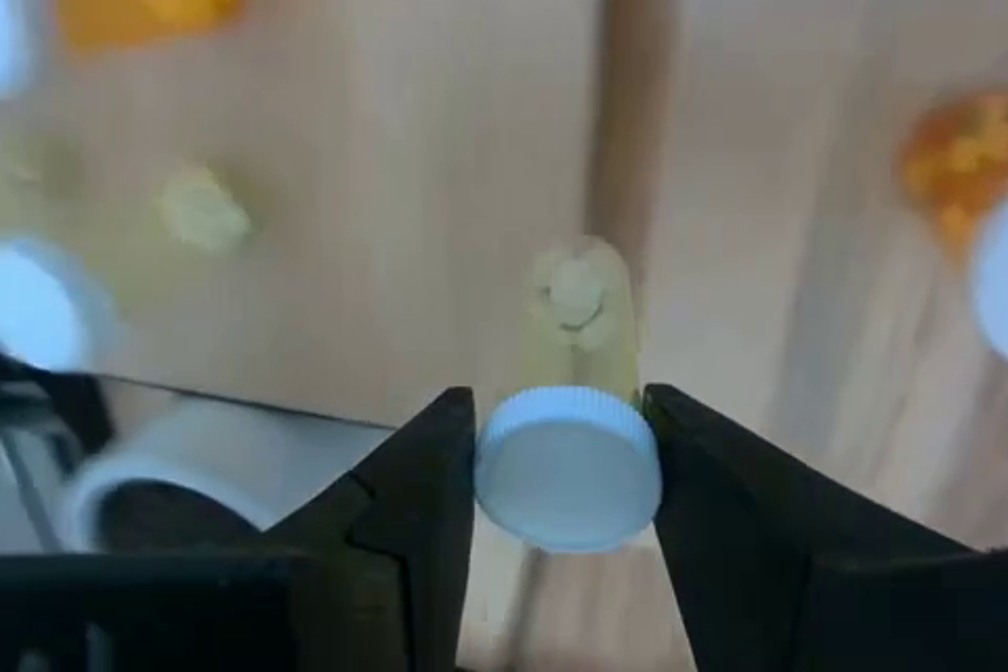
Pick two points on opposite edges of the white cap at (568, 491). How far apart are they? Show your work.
Physical size ≈ 2.4 cm
Edges: (568, 387), (568, 551)
Size in the image = 551 - 387 = 164 px
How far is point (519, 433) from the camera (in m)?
0.090
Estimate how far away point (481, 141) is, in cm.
15.7
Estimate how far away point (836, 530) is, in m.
0.062
